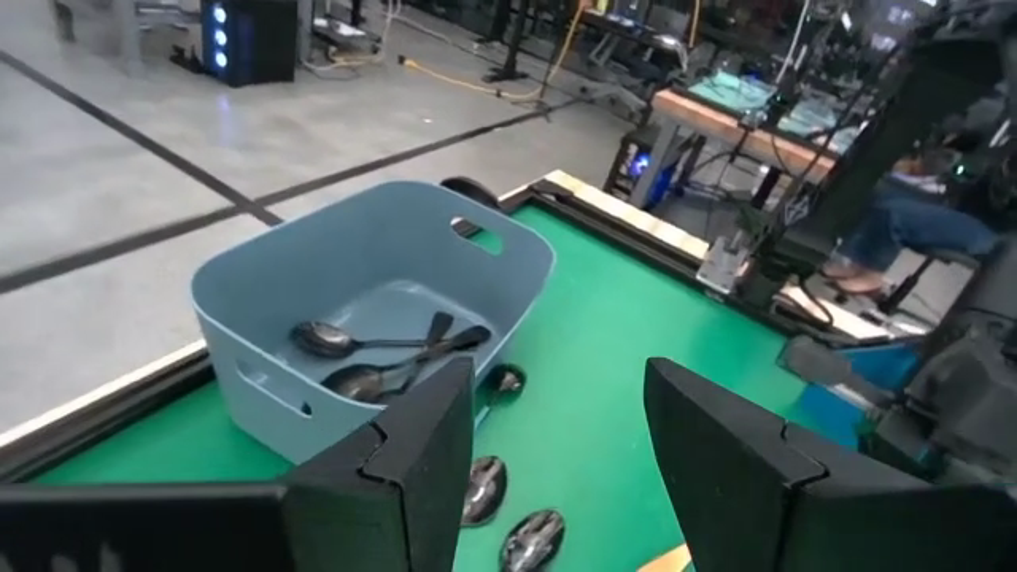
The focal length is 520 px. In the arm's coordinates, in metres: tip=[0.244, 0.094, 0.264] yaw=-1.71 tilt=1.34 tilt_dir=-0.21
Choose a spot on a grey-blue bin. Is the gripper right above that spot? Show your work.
Grey-blue bin: pixel (369, 264)
Where the gripper would land: below the image
Error right in the image ≈ -0.098 m
Error up in the image ≈ 0.360 m
Image right, in the arm's axes = (cos(yaw), sin(yaw)) = (cos(-1.71), sin(-1.71)) = (-0.139, -0.990)
Image up, in the arm's axes = (-sin(yaw), cos(yaw)) = (0.990, -0.139)
Move = error right × image right + error up × image up = -0.098 × (-0.139, -0.990) + 0.360 × (0.990, -0.139) = (0.370, 0.047) m
Goal = tip + move = (0.244, 0.094) + (0.370, 0.047) = (0.614, 0.141) m
Length of the move = √(0.370² + 0.047²) = 0.373 m
Lined up (within 0.02 m)? 0.373 ≥ 0.02, so no
